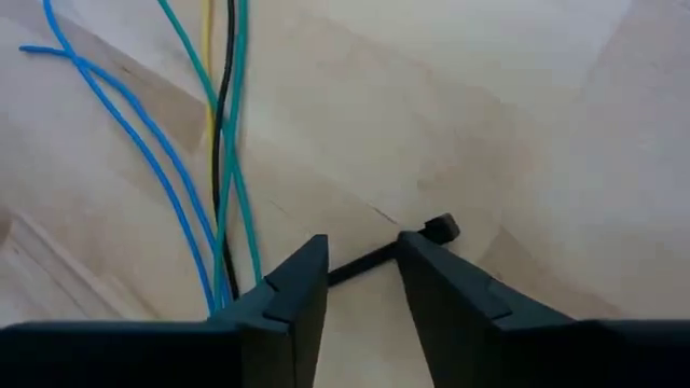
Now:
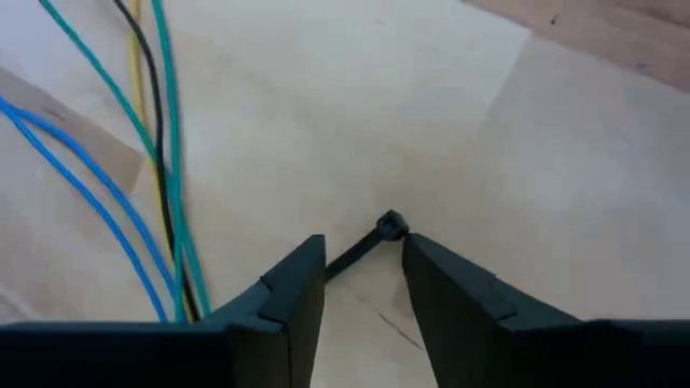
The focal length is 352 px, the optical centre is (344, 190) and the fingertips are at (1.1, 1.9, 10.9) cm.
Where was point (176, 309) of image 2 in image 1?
[217, 270]
